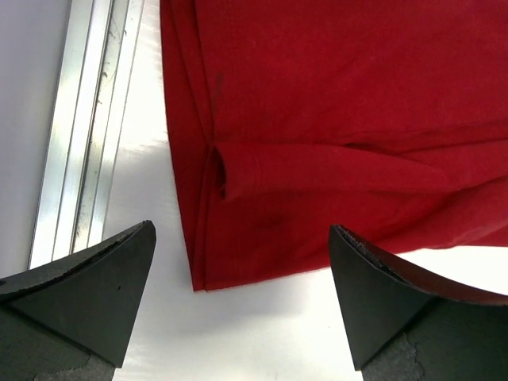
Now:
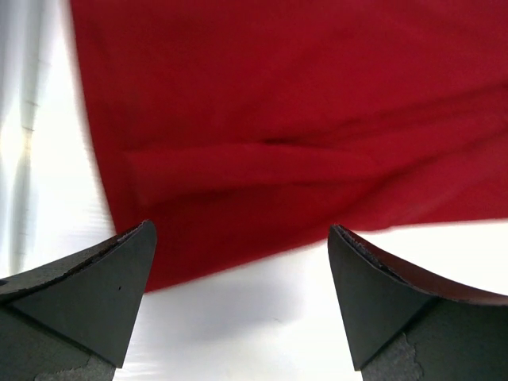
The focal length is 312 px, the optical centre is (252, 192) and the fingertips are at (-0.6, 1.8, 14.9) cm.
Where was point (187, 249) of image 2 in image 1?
[258, 250]
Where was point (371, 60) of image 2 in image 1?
[458, 67]
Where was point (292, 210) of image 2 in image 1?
[365, 219]
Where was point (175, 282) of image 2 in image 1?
[239, 283]
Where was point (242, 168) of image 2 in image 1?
[323, 170]
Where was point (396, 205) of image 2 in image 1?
[467, 224]
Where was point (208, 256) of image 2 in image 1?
[278, 259]
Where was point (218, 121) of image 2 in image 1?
[306, 117]
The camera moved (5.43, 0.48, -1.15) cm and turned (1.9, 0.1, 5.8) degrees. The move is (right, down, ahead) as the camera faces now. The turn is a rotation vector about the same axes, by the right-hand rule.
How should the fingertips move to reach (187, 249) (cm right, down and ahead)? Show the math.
Match in image 1: (258, 250)
Lens distortion: small
Corrected for the turn = (258, 250) rotated by (-1.9, -0.1, -5.8) degrees = (264, 260)
Parallax in x = 264 - 187 = 77 px
Pixels from centre = 264 - 252 = 12 px
Depth = (focal length * move right - pixels from centre * move ahead) / parallax = (312 * 5.43 - 12 * (-1.15)) / 77 = (1694.16 - (-13.8)) / 77 = 1707.96 / 77 = 22.2 cm
Right of the camera = (x - centre x) * depth / focal length = (187 - 252) * 22.2 / 312 = -4.6 cm
Down from the camera = (y - centre y) * depth / focal length = (249 - 192) * 22.2 / 312 = 4.1 cm
Offset = (right, down, depth) - fingertips = (-4.6, 4.1, 22.2) - (-0.6, 1.8, 14.9) = (-4.0, 2.3, 7.3) cm
Between the fingers? no
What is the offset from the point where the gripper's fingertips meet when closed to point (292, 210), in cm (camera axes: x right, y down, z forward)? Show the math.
Match in image 1: (365, 219)
Lens distortion: small
Corrected for the turn = (365, 219) rotated by (-1.9, -0.1, -5.8) degrees = (367, 218)
Parallax in x = 367 - 292 = 75 px
Pixels from centre = 367 - 252 = 115 px
Depth = (focal length * move right - pixels from centre * move ahead) / parallax = (312 * 5.43 - 115 * (-1.15)) / 75 = (1694.16 - (-132.25)) / 75 = 1826.41 / 75 = 24.4 cm
Right of the camera = (x - centre x) * depth / focal length = (292 - 252) * 24.4 / 312 = 3.1 cm
Down from the camera = (y - centre y) * depth / focal length = (210 - 192) * 24.4 / 312 = 1.4 cm
Offset = (right, down, depth) - fingertips = (3.1, 1.4, 24.4) - (-0.6, 1.8, 14.9) = (3.7, -0.4, 9.5) cm
Between the fingers? no
